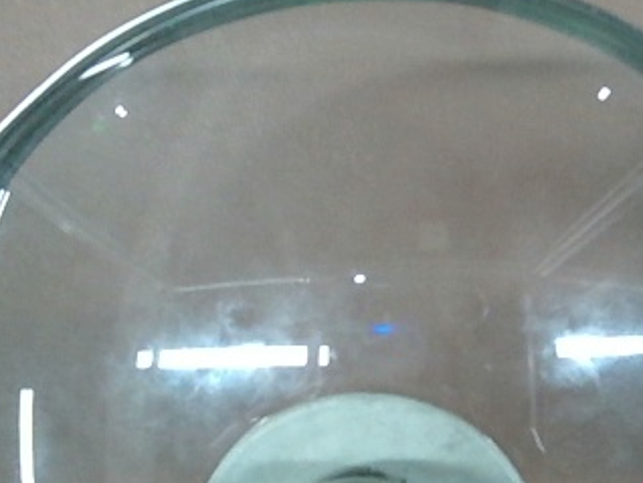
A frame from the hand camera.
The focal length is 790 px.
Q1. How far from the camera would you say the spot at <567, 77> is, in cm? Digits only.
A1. 26

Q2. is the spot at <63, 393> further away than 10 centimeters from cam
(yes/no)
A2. Yes.

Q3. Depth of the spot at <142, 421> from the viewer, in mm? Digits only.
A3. 239

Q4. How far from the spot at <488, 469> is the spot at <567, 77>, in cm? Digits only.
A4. 16

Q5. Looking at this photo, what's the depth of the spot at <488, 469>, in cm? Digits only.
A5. 14

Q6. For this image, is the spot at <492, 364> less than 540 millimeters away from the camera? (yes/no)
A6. Yes.

